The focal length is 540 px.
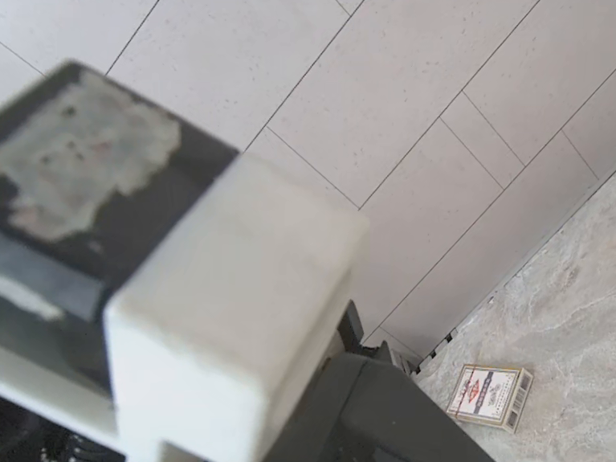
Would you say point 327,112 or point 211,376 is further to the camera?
point 327,112

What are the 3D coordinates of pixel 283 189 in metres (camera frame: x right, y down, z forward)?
(-0.003, -0.005, 0.087)

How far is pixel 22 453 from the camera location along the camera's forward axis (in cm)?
17.7

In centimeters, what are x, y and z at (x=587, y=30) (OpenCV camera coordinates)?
(32.2, -22.1, 59.8)

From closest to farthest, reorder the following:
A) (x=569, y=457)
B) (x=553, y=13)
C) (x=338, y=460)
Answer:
1. (x=338, y=460)
2. (x=569, y=457)
3. (x=553, y=13)

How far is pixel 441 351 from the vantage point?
66.1 centimetres

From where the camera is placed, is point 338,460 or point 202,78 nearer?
point 338,460

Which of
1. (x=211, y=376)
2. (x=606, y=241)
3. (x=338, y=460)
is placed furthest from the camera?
(x=606, y=241)

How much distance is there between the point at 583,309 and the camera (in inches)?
19.59

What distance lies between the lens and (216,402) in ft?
0.252

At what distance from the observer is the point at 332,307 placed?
0.271 feet

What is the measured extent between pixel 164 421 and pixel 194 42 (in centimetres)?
56.5

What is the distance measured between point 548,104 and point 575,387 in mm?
337

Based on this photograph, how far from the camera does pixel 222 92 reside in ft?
2.076

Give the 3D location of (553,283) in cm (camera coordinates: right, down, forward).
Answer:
(27.1, 5.2, 55.8)

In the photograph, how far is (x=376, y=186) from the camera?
672mm

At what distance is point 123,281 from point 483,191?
25.52 inches

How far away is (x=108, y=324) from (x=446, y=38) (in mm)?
600

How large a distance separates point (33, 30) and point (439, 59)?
38.0 centimetres

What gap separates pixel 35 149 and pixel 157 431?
0.040m

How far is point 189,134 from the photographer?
0.295 feet

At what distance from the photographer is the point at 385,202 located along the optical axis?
678mm

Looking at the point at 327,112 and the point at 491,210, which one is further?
the point at 491,210
